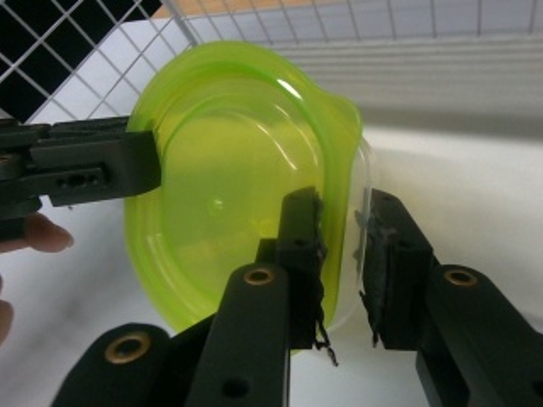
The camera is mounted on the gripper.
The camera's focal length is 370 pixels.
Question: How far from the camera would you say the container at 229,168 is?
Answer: 5.2 inches

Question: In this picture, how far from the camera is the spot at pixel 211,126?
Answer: 5.3 inches

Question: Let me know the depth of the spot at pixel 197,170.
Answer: 5.5 inches

